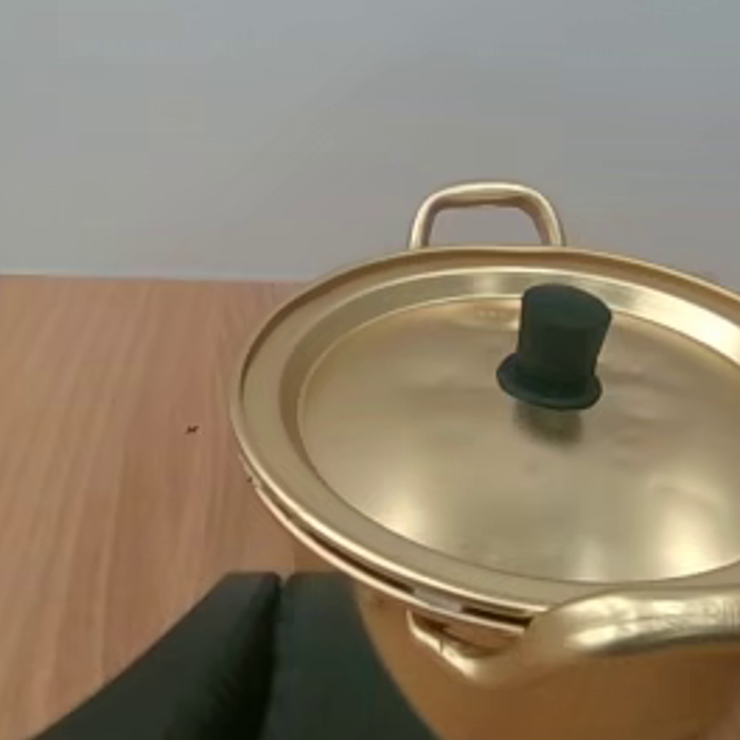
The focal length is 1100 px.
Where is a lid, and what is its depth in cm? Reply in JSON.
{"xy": [517, 430], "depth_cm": 26.8}
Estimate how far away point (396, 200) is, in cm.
47.5
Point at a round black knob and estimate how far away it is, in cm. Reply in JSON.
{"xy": [547, 374], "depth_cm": 27.5}
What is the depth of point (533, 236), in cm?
48.7
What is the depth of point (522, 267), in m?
0.348
